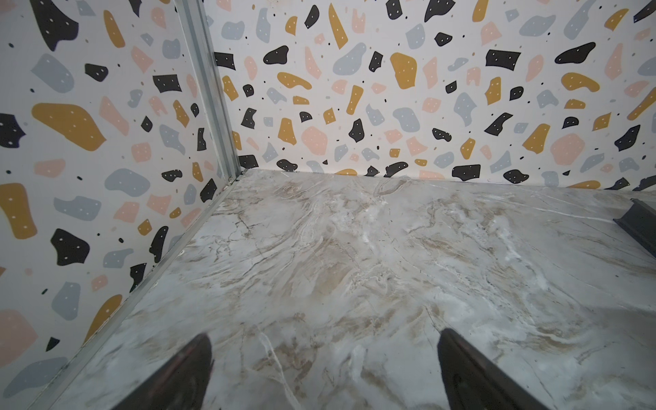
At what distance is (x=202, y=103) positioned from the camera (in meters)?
0.44

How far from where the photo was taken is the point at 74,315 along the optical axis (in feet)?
0.87

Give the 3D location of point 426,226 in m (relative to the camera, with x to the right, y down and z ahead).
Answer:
(0.160, 0.023, 0.361)

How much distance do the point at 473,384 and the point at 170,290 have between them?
313 mm

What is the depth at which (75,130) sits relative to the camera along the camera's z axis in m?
0.26

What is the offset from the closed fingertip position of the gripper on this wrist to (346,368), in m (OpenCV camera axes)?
(0.020, 0.084, 0.115)

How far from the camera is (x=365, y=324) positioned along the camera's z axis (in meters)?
0.24

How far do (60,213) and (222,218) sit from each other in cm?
18.0

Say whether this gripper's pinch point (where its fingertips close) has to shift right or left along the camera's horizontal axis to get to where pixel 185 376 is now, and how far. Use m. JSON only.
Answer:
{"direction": "left", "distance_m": 0.046}

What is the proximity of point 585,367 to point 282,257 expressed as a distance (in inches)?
12.75

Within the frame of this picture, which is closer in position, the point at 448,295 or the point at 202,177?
the point at 448,295

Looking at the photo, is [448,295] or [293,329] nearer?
[293,329]

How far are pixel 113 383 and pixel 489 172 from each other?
0.65 meters

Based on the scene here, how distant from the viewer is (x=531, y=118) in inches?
16.69

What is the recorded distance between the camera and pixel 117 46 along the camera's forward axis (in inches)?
11.48

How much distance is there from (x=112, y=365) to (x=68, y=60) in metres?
0.30

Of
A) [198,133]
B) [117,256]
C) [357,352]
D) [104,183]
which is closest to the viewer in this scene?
[357,352]

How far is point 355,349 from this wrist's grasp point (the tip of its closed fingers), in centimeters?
15.1

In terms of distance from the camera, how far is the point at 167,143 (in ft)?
1.23

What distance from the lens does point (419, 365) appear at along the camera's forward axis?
0.695 feet

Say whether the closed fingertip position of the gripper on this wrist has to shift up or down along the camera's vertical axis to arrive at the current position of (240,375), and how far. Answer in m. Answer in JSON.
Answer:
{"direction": "down", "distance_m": 0.088}

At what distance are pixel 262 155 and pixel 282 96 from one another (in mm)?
135

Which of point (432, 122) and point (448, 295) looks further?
point (432, 122)

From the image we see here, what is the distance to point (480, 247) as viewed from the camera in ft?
1.06

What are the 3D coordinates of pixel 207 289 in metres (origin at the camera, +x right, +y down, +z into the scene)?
(-0.141, 0.089, 0.277)

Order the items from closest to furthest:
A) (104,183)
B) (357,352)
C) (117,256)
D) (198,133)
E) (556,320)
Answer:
(357,352), (556,320), (104,183), (117,256), (198,133)

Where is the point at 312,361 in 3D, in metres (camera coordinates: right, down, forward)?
(-0.011, 0.132, 0.215)
